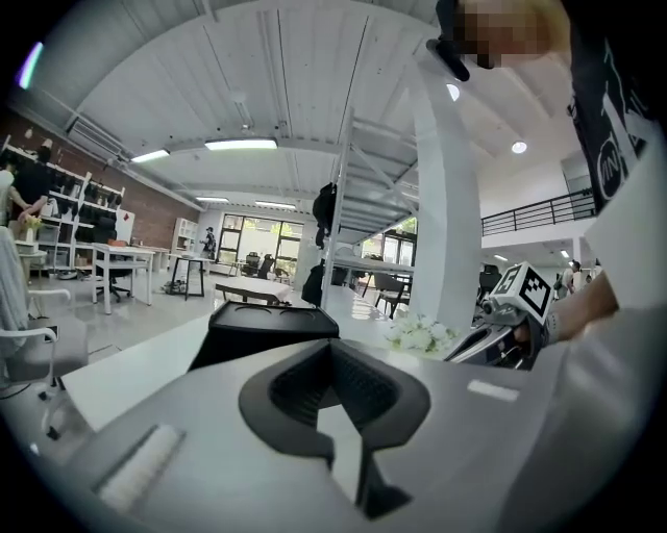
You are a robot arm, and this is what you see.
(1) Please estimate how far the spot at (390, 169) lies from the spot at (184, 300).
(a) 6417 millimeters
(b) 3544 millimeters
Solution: (b)
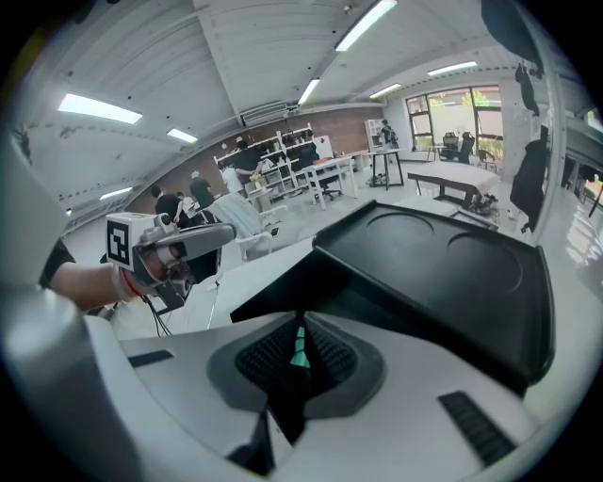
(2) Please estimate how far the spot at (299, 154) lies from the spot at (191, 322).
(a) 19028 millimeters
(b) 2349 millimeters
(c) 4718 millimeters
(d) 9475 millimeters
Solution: (c)
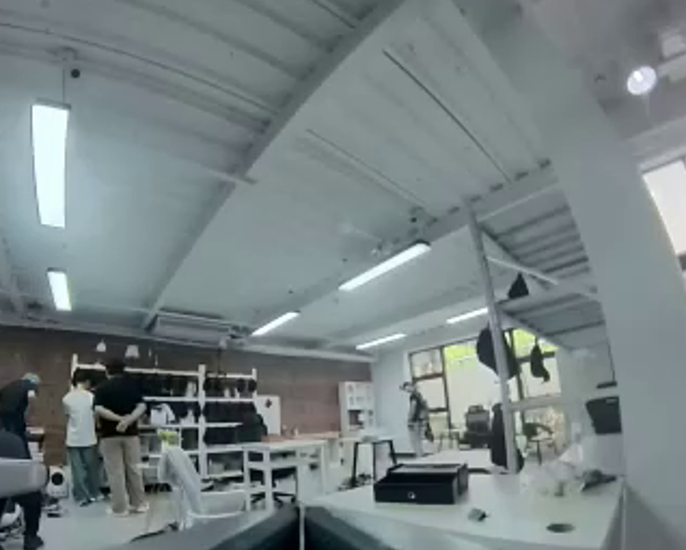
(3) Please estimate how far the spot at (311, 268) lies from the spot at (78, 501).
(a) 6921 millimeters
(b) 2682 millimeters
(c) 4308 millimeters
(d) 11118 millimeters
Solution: (c)
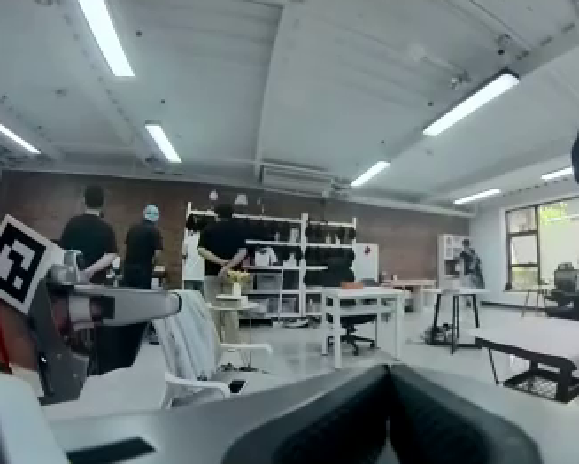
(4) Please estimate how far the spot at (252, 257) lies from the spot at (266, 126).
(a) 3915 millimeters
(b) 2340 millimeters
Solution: (b)
